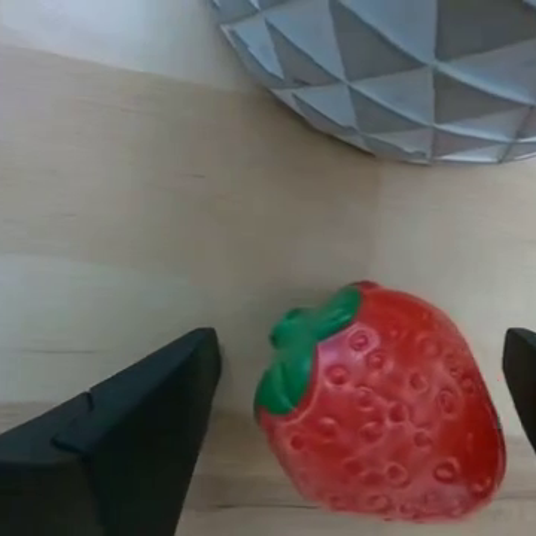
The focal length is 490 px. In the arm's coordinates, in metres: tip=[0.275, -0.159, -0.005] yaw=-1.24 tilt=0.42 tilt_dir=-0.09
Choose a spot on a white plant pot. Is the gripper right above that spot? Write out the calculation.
White plant pot: at (508, 67)
Going straight down, the gripper lands at: (374, 348)
Gap right in the picture ≈ 0.003 m
Gap up in the picture ≈ 0.041 m
Picture right, in the arm's axes = (cos(yaw), sin(yaw)) = (cos(-1.24), sin(-1.24)) = (0.325, -0.946)
Picture up, in the arm's axes = (-sin(yaw), cos(yaw)) = (0.946, 0.325)
Move = gap right × picture right + gap up × picture up = 0.003 × (0.325, -0.946) + 0.041 × (0.946, 0.325) = (0.040, 0.010) m
Goal = tip + move = (0.275, -0.159) + (0.040, 0.010) = (0.315, -0.149) m
Distance to move = √(0.040² + 0.010²) = 0.041 m
Lined up (within 0.02 m)? 0.041 ≥ 0.02, so no
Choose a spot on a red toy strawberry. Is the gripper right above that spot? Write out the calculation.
Red toy strawberry: at (384, 395)
Going straight down, the gripper lands at: (374, 348)
Gap right in the picture ≈ -0.007 m, ignoring height (the point only appears right of the landing spot because of the viewpoint)
Gap up in the picture ≈ -0.004 m
Picture right, in the arm's axes = (cos(yaw), sin(yaw)) = (cos(-1.24), sin(-1.24)) = (0.325, -0.946)
Picture up, in the arm's axes = (-sin(yaw), cos(yaw)) = (0.946, 0.325)
Move = gap right × picture right + gap up × picture up = -0.007 × (0.325, -0.946) + (-0.004) × (0.946, 0.325) = (-0.006, 0.005) m
Goal = tip + move = (0.275, -0.159) + (-0.006, 0.005) = (0.269, -0.154) m
Distance to move = √((-0.006)² + 0.005²) = 0.008 m
Lined up (within 0.02 m)? 0.008 < 0.02, so yes
